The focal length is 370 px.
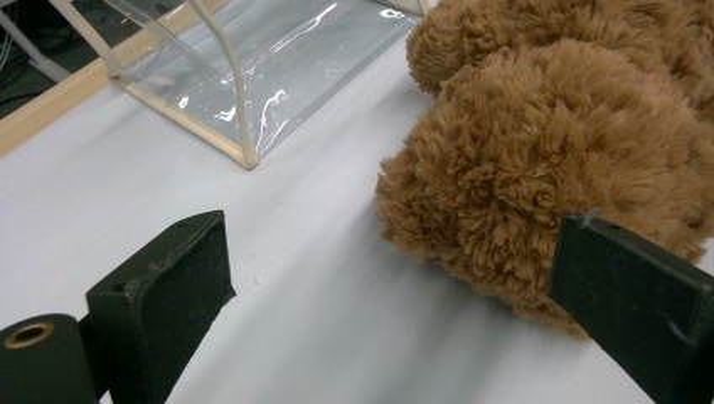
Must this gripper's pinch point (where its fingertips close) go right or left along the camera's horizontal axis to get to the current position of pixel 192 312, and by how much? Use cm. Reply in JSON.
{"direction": "left", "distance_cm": 4.4}

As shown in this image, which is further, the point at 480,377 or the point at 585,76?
the point at 480,377

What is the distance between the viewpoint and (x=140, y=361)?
0.203 ft

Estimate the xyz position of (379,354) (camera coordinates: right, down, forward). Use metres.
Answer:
(0.013, 0.085, 0.204)

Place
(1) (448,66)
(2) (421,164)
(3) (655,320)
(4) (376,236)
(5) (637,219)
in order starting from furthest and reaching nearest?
(4) (376,236), (1) (448,66), (2) (421,164), (5) (637,219), (3) (655,320)

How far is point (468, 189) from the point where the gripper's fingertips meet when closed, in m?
0.049

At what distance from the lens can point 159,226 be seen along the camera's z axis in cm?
26.3

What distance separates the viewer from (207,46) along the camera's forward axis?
380mm

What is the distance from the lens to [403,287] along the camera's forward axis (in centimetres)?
22.4

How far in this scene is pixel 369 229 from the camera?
0.247 meters

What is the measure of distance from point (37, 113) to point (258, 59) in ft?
0.702

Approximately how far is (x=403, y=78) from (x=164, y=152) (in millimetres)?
214

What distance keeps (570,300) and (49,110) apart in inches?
17.55

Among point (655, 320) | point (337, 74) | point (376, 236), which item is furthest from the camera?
point (337, 74)

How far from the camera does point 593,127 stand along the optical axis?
127 mm

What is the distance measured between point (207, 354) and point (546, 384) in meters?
0.187

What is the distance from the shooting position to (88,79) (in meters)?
0.384

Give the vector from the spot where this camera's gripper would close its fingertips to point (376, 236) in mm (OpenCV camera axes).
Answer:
(3, 16, 131)

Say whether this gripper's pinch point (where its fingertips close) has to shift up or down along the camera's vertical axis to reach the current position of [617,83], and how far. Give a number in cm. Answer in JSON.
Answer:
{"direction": "up", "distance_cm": 5.0}

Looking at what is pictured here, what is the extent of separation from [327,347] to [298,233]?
0.078 metres

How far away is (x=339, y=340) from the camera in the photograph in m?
0.210

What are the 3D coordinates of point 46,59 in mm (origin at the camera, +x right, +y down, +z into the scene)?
(-1352, -620, 1578)

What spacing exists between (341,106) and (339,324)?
7.14 inches

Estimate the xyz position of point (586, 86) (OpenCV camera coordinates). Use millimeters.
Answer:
(84, -42, 132)

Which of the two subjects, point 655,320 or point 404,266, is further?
point 404,266

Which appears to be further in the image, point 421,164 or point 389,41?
point 389,41

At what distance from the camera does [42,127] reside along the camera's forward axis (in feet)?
1.098
